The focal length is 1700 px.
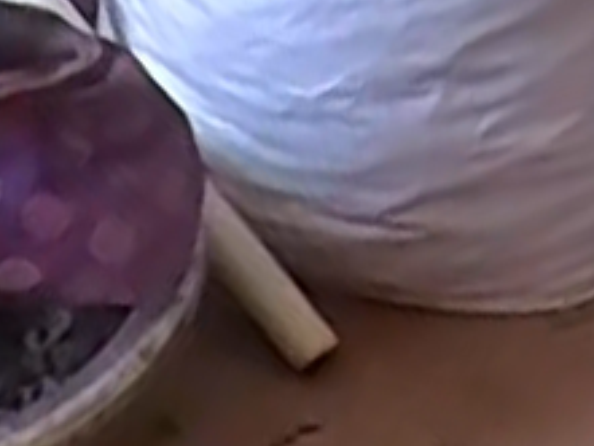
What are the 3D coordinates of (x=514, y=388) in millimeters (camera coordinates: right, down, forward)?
(134, 102, 1046)

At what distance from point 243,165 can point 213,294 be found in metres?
0.09

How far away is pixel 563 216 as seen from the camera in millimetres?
1072

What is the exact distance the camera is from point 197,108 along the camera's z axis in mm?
1052

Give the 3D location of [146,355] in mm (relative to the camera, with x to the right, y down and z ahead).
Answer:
(-74, 66, 838)

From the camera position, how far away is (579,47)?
1.01m

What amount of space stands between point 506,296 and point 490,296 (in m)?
0.01

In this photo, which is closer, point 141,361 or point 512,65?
point 141,361

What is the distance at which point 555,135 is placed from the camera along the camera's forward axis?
1.04 metres

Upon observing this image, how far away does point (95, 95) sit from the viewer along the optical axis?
31.74 inches

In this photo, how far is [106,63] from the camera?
79.9 cm

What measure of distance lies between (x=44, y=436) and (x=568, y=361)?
39.6 cm

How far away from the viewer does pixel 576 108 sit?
104.0 cm

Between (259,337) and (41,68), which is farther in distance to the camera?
(259,337)

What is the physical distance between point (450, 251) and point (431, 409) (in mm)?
104

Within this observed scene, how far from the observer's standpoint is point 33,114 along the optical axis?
821 millimetres

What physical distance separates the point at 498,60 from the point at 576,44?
62mm

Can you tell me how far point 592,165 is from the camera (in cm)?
107.3

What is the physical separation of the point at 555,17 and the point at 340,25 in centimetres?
13.2

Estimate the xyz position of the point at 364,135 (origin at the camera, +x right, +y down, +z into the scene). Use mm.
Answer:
(39, -51, 988)

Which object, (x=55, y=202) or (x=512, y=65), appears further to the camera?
(x=512, y=65)
